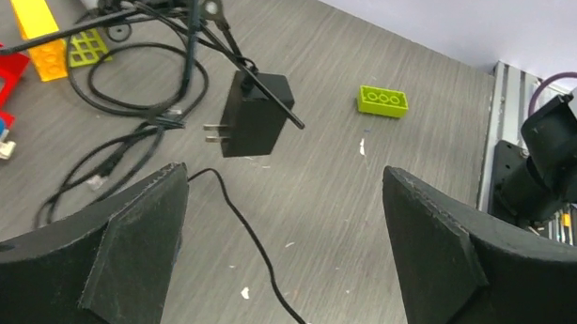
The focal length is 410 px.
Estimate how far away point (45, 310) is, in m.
0.06
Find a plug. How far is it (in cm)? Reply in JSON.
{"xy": [248, 130], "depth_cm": 31.5}
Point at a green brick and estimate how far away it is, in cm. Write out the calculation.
Position in the image: (381, 101)
Opposite edges: (357, 98), (407, 106)
Span in pixels = sqrt((407 - 357)^2 + (106 - 98)^2) = 51 px
Actual span ≈ 7.0 cm
Distance = focal length * actual span / span in pixels = 410 * 7.0 / 51 = 56.3 cm
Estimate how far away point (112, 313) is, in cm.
8.6
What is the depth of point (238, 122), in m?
0.31
